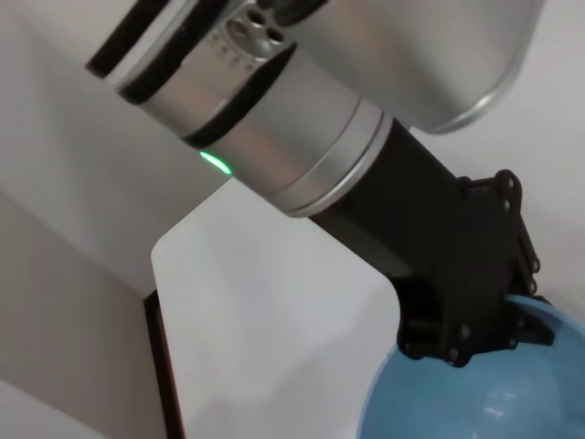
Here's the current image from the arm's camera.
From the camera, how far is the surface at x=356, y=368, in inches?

Around 19.2 in.

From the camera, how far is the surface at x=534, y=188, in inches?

Around 19.0 in.

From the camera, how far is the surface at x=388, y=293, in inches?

Around 20.2 in.

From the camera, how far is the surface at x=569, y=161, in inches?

Around 18.8 in.

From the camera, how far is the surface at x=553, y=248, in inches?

Around 17.3 in.

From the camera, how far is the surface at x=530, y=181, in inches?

Around 19.2 in.

